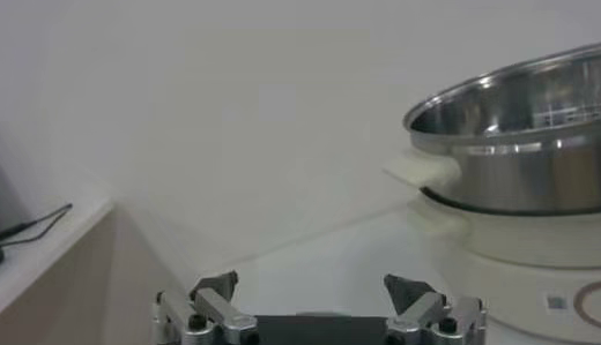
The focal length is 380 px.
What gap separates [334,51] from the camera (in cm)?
64.2

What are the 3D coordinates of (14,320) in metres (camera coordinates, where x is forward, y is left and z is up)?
(0.763, 0.593, -0.306)

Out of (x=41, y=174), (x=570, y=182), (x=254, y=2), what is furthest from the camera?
(x=41, y=174)

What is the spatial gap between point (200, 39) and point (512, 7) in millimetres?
515

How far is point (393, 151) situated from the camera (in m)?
0.696

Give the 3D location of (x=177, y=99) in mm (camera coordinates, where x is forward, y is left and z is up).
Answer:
(657, 212, 125)

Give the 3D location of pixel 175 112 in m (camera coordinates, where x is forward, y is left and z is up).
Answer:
(0.663, 0.218, 0.104)

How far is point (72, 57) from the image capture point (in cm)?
63.3

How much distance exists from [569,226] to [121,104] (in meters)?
0.653

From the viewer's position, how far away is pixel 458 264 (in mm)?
425

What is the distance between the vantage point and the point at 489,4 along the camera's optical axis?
24.71 inches

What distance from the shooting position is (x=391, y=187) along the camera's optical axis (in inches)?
28.15

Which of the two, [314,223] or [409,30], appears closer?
[409,30]

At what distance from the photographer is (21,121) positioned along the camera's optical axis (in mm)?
660

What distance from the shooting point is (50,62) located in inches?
24.99

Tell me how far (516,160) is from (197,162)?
0.527 meters

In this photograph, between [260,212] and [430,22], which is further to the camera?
[260,212]

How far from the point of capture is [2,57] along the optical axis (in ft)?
2.067

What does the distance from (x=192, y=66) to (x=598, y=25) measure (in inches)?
26.95

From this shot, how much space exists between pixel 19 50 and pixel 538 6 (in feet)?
2.818

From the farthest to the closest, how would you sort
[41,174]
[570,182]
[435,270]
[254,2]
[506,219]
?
[41,174]
[254,2]
[435,270]
[506,219]
[570,182]

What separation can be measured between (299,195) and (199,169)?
0.191 m

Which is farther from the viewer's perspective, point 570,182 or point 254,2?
point 254,2
